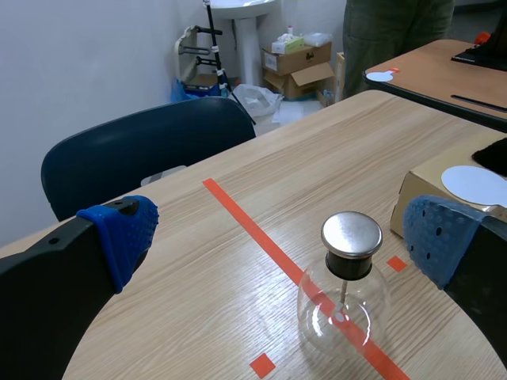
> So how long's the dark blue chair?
0.414 m
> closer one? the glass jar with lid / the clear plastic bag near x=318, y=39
the glass jar with lid
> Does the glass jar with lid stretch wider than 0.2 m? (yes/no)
no
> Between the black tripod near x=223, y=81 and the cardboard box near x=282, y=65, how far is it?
0.455 m
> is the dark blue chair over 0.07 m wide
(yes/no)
yes
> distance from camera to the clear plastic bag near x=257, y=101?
2.051 m
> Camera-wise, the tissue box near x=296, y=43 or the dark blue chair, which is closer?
the dark blue chair
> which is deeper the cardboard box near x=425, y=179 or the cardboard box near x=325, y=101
the cardboard box near x=325, y=101
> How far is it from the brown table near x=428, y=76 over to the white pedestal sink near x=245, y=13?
1.583 m
